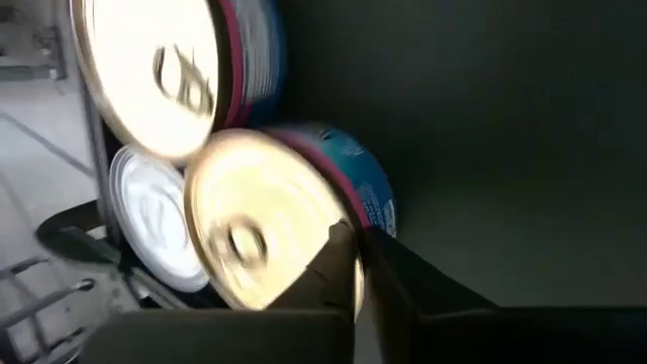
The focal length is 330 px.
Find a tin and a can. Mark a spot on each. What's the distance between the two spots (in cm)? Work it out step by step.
Tin: at (325, 145), depth ≈ 11.1 cm
Can: at (264, 206), depth ≈ 11.9 cm
Gap across the image ≈ 3.1 cm
Depth gap = 11.9 − 11.1 = 0.8 cm
Total distance = √(gap across the image² + depth gap²) = √(3.1² + 0.8²) = 3.2 cm
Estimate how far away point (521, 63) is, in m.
0.094
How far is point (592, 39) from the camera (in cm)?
8.5
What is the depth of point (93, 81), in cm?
14.2
